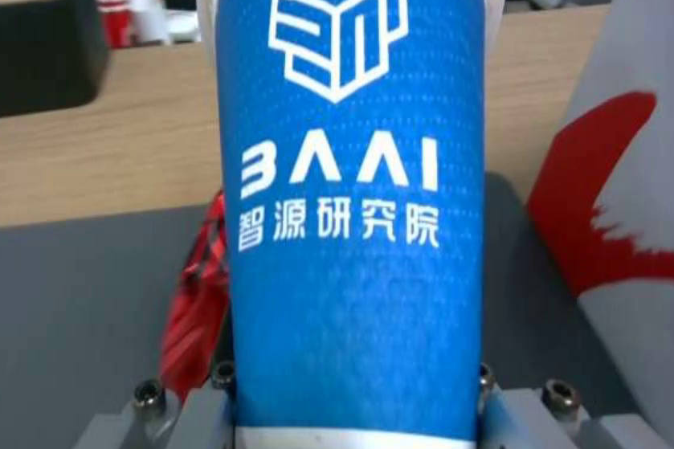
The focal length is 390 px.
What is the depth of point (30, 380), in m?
0.227
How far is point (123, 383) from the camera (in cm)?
22.4
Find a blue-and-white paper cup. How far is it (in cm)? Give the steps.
Pixel: (352, 124)
Endpoints: (230, 267), (480, 267)
Size in pixels = 480 - 230 = 250 px
Actual size ≈ 5.6 cm
Depth = focal length * actual size / size in pixels = 390 * 5.6 / 250 = 8.7 cm
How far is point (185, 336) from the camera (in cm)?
20.4
